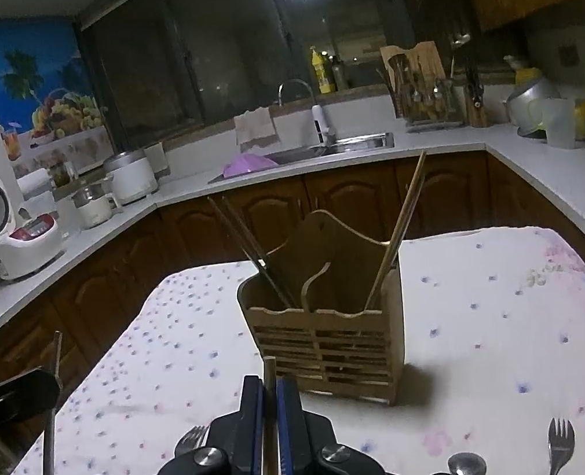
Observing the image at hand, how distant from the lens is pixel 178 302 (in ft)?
2.140

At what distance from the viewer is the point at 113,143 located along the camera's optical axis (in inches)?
88.28

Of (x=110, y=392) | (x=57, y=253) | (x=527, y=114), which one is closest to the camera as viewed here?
(x=110, y=392)

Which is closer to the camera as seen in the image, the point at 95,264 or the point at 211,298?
the point at 211,298

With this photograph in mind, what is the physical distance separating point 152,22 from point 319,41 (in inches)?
43.07

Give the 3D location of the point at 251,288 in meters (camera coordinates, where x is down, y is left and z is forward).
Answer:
(0.051, 0.041, 0.355)

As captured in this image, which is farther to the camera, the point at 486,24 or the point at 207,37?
the point at 207,37

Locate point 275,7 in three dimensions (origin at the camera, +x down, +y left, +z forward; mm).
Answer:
(-1337, 67, 1741)

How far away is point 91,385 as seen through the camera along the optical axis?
1.501 ft

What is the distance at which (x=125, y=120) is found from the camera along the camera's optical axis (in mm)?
2205

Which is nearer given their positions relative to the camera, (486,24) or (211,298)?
(211,298)

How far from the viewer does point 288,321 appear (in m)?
0.326

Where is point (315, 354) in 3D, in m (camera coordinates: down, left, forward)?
(0.113, -0.024, 0.335)

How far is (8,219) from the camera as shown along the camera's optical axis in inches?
46.89

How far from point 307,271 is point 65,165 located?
191.3 centimetres

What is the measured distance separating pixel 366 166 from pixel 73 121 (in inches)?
72.38

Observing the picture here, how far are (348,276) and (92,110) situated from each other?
241.7cm

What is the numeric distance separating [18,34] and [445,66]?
2422 millimetres

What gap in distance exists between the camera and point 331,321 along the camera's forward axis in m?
0.306

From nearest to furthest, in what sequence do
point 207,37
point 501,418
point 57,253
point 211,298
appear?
point 501,418 → point 211,298 → point 57,253 → point 207,37

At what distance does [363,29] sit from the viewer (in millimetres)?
1676

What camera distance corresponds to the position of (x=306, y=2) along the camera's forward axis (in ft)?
5.552

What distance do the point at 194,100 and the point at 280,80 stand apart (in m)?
0.560
